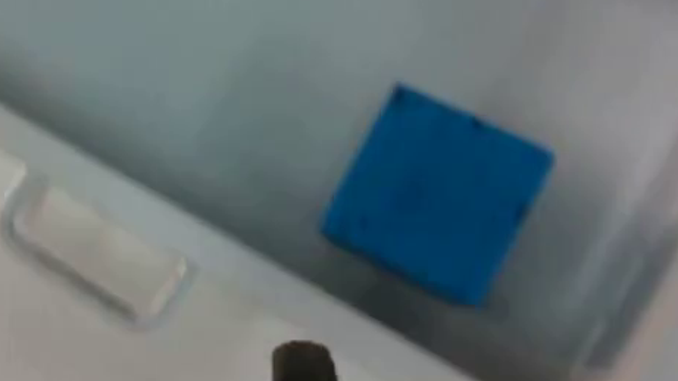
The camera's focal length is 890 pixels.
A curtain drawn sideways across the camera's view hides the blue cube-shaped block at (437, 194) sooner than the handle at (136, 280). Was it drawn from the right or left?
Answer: right
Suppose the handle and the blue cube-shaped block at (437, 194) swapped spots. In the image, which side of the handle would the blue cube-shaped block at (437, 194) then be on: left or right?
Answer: left
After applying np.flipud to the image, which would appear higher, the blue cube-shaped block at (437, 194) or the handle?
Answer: the handle
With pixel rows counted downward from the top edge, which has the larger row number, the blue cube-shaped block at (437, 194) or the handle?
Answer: the handle
